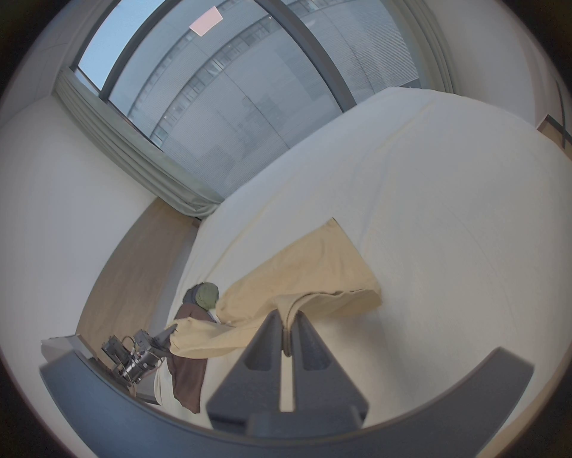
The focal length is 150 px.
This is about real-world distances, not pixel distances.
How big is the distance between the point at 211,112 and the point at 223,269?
1127 mm

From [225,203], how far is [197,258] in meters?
0.52

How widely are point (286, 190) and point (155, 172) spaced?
1.10m

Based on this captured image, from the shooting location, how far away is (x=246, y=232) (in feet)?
2.21

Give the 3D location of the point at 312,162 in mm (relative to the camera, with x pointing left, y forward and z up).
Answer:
(-129, 679, 311)

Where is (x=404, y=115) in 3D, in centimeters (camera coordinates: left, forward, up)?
(-50.6, 45.9, 48.5)

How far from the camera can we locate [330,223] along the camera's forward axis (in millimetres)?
403

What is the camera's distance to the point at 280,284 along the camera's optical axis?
1.251ft

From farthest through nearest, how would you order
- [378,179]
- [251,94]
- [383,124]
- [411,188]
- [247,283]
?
[251,94], [383,124], [247,283], [378,179], [411,188]

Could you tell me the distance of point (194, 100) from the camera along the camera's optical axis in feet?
2.73

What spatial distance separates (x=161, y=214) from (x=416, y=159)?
1547 mm

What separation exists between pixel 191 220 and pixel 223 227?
0.60 m

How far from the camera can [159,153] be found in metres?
0.91

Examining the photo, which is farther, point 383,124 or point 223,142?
point 223,142

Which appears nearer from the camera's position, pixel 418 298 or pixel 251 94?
pixel 418 298

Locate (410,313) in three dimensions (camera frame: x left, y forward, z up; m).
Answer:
(-0.202, 0.188, -0.134)

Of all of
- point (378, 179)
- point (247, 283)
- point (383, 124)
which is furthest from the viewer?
point (383, 124)

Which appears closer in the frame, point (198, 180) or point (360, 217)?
point (360, 217)

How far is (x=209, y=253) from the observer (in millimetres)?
808

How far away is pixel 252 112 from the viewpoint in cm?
96.4

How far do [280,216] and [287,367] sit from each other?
466 millimetres

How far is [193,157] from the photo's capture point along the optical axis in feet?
3.65

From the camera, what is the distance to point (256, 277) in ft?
1.43
